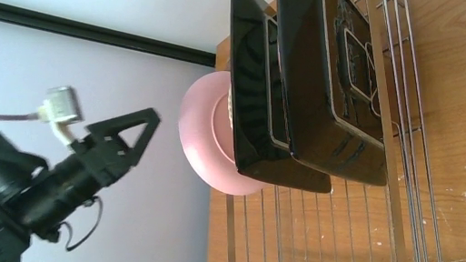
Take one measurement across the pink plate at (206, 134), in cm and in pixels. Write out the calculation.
True size ≈ 17.4 cm
Edge pixels: (196, 81), (233, 194)
Apparent size = √((233 − 196)² + (194 − 81)²) = 119 px
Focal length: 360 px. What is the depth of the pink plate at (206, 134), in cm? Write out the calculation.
Distance from the camera = focal length × true size / apparent size = 360 × 17.4 / 119 = 52.6 cm
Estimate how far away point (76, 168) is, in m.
0.423
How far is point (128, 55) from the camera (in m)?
0.890
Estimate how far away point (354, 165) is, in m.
0.326
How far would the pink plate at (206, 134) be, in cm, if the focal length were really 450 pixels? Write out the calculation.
Distance from the camera = focal length × true size / apparent size = 450 × 17.4 / 119 = 65.8 cm
